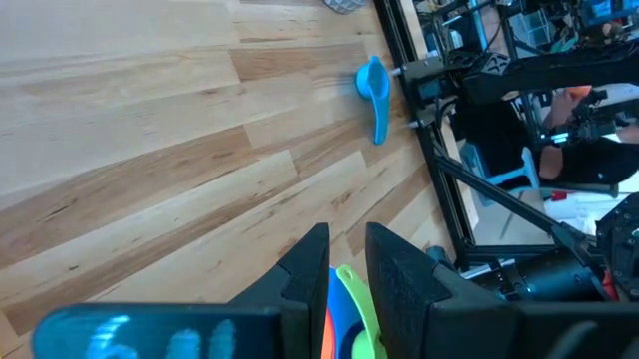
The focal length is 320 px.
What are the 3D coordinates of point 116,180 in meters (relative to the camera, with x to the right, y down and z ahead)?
(-0.166, -0.001, 0.260)

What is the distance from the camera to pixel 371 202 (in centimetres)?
51.0

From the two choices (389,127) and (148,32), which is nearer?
(148,32)

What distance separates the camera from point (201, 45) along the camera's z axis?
13.16 inches

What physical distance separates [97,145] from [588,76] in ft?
1.877

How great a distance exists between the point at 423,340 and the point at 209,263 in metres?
0.278

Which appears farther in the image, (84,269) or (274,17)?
(274,17)

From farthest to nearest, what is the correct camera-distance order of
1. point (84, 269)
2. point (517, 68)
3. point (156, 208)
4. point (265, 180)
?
point (517, 68) → point (265, 180) → point (156, 208) → point (84, 269)

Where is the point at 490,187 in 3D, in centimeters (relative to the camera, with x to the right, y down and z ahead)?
(32.4, 1.1, 61.6)

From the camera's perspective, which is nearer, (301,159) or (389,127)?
(301,159)

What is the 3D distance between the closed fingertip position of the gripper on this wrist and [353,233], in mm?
362

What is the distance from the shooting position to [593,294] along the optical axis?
280mm

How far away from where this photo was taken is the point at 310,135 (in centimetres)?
43.3

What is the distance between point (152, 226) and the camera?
0.275m

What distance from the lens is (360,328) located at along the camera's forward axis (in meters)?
0.351

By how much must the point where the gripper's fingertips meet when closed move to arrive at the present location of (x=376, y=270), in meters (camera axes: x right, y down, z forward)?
(0.005, 0.006, -0.018)

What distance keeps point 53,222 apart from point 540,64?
0.609 metres

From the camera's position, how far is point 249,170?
13.94 inches

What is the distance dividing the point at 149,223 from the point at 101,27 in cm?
17.0

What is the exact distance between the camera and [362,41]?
563 mm

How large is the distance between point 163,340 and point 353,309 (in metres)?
0.337

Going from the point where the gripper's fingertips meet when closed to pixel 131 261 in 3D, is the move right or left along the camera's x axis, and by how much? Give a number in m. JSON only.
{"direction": "left", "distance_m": 0.164}

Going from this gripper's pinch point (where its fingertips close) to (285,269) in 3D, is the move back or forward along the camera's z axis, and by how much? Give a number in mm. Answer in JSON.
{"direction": "back", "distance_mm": 39}

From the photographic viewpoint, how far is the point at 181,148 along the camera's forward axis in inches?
11.94

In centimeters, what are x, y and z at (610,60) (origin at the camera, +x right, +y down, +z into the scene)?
(36.3, -15.3, 40.3)

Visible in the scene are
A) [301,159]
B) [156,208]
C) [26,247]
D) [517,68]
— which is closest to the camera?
[26,247]

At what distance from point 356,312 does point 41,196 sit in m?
0.295
